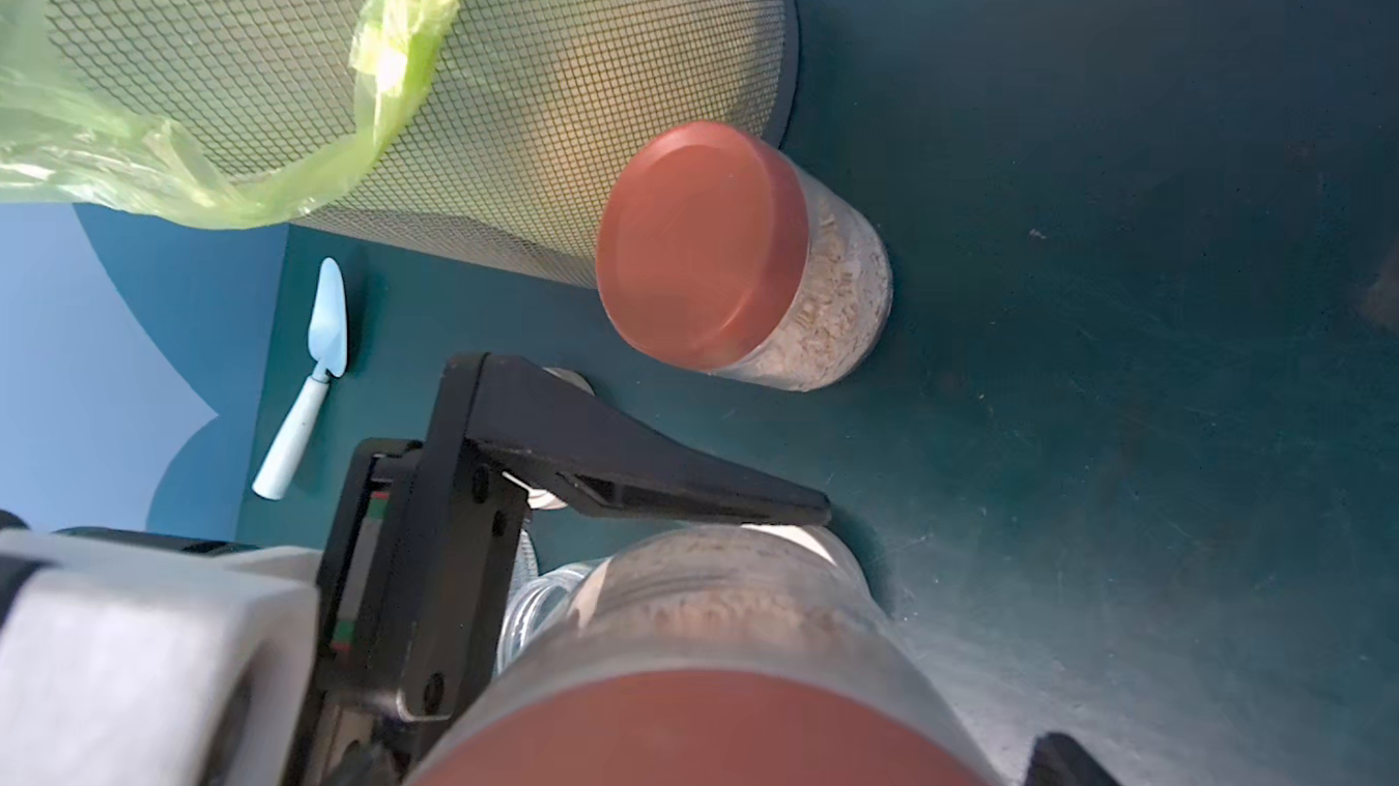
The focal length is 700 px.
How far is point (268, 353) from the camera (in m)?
0.707
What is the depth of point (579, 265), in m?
0.367
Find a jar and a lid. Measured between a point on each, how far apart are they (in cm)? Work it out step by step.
Jar: at (745, 285), depth ≈ 22.9 cm
Lid: at (704, 237), depth ≈ 23.9 cm
Difference in the image plane ≈ 2.1 cm
Depth difference = 23.9 − 22.9 = 1.0 cm
Straight-line distance = √(difference in the image plane² + depth difference²) = √(2.1² + 1.0²) = 2.3 cm
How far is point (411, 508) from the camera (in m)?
0.133
